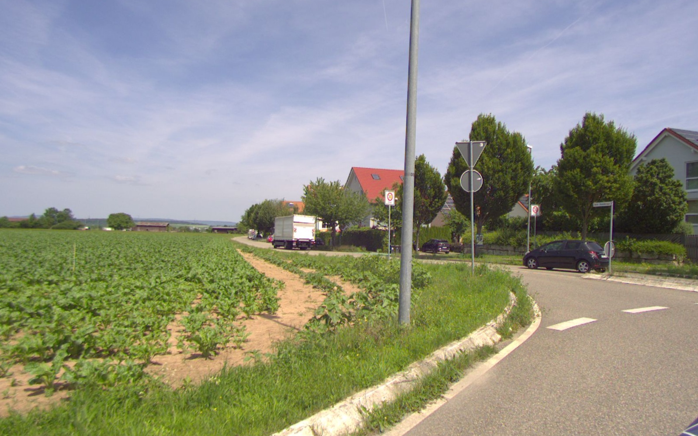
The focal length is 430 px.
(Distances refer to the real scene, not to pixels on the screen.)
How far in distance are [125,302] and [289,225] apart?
1479 inches

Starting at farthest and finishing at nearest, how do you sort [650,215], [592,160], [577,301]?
[650,215], [592,160], [577,301]

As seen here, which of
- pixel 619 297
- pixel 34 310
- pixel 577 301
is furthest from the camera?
pixel 619 297

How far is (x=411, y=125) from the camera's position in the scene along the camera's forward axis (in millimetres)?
5548

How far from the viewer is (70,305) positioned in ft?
27.9

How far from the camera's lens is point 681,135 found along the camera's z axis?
110 feet

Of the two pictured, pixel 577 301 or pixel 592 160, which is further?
pixel 592 160

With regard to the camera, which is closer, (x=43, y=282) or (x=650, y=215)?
(x=43, y=282)

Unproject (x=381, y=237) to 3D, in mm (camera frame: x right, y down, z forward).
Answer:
(3649, 2156, 48563)

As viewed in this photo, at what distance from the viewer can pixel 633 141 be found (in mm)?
23563

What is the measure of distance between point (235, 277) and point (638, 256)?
25.4 meters

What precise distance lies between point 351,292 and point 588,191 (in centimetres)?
1704

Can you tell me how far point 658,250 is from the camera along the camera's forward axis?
85.9 ft

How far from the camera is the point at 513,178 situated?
93.9ft

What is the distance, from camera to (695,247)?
25965 millimetres

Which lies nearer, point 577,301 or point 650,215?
point 577,301

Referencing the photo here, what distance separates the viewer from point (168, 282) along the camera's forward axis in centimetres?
1319

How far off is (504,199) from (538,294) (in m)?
19.6

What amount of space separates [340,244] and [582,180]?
38.8 metres

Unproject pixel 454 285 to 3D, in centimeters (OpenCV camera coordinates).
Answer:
(265, 163, 1088)

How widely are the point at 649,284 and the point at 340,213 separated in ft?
110

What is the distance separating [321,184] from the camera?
5044 centimetres

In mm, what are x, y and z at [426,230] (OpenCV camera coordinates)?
(9659, 1521, 54211)
